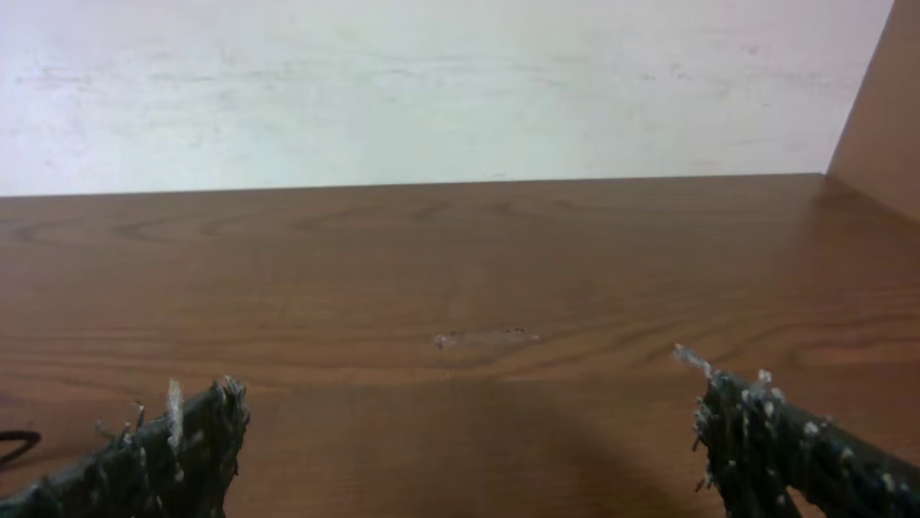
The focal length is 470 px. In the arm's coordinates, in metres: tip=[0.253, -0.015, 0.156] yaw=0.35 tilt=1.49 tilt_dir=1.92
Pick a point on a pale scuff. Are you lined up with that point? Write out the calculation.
Pale scuff: pixel (488, 341)
Spot straight below the gripper: below the image
Error right in the image ~ 0.022 m
Error up in the image ~ 0.218 m
Image right, in the arm's axes = (cos(yaw), sin(yaw)) = (cos(0.35), sin(0.35)) = (0.939, 0.343)
Image up, in the arm's axes = (-sin(yaw), cos(yaw)) = (-0.343, 0.939)
Move = error right * image right + error up * image up = 0.022 * (0.939, 0.343) + 0.218 * (-0.343, 0.939) = (-0.054, 0.212) m
Target = tip + move = (0.253, -0.015) + (-0.054, 0.212) = (0.199, 0.197) m
Length of the move = sqrt((-0.054)**2 + 0.212**2) = 0.219 m
Lined up (within 0.02 m)? 0.219 >= 0.02, so no
